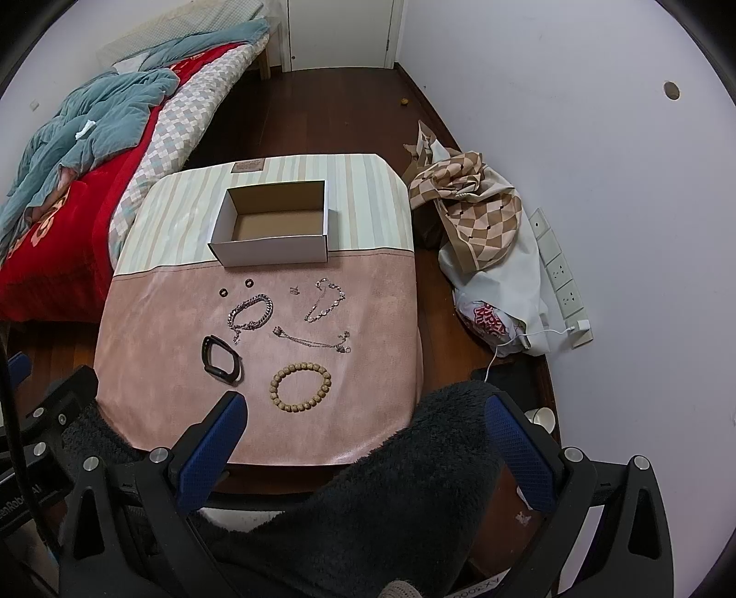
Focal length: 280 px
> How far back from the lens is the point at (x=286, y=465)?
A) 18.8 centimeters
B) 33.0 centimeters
B) 33.0 centimeters
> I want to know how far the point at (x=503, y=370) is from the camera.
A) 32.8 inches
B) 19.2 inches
A) 32.8 inches
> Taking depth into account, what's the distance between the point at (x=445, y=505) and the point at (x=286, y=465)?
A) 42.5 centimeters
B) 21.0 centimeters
B) 21.0 centimeters
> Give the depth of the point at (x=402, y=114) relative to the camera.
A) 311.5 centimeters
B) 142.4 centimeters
B) 142.4 centimeters
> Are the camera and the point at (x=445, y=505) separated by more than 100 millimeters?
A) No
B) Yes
B) Yes
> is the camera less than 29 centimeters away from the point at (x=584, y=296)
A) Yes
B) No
B) No
